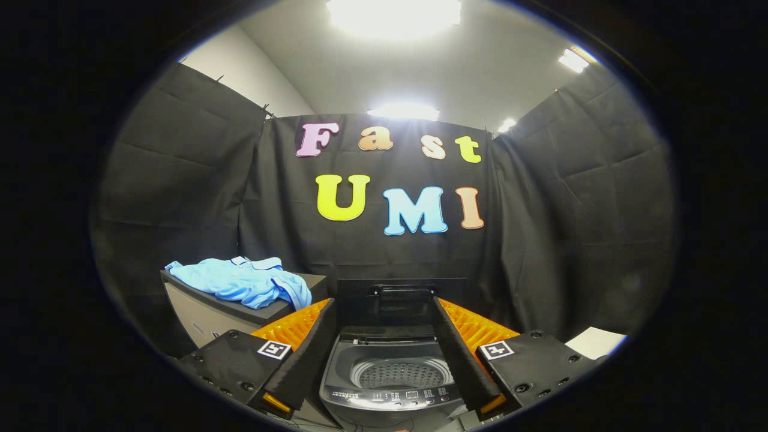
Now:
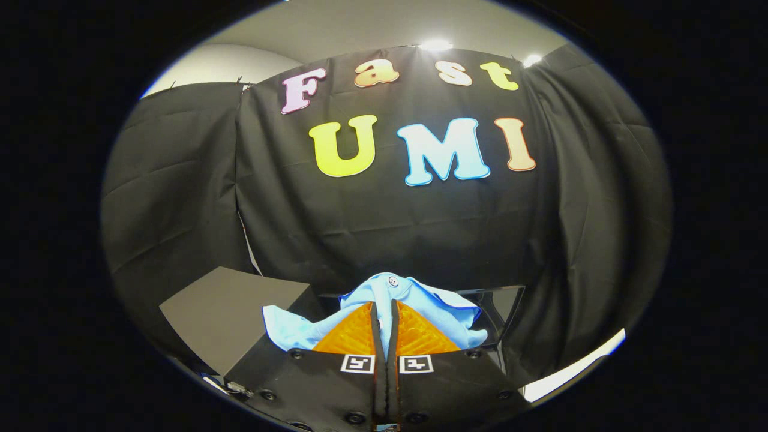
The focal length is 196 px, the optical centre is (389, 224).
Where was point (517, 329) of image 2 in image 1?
hidden
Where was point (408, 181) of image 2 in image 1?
[386, 231]
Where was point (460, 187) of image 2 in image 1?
[424, 238]
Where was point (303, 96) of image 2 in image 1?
[316, 145]
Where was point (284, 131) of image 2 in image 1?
[294, 170]
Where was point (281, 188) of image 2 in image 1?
[281, 219]
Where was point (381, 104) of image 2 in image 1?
[375, 168]
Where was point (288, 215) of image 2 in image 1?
[282, 242]
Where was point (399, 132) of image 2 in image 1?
[385, 193]
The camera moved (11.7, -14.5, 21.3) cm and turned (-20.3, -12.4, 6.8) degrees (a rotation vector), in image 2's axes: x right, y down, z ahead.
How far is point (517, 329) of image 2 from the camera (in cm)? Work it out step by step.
Match in image 1: hidden, so can't triangulate
Estimated depth ≈ 82.7 cm
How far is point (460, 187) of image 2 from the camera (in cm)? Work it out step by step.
Match in image 1: (424, 238)
Lens distortion: too large to triangulate
Estimated depth ≈ 76.5 cm
